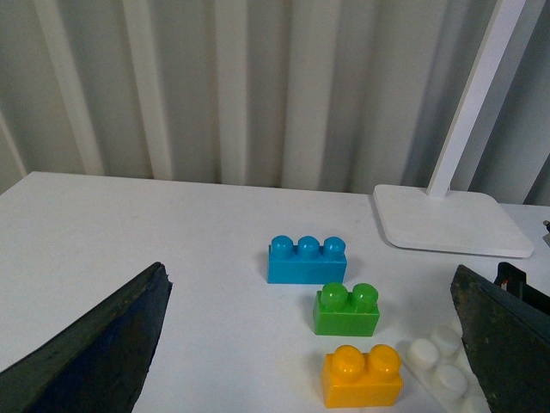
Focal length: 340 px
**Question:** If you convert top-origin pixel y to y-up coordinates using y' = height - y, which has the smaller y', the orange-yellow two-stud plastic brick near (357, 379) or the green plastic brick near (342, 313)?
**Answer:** The orange-yellow two-stud plastic brick.

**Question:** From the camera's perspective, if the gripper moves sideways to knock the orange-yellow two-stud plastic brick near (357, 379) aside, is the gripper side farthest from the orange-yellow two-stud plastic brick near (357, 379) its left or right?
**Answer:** Left.

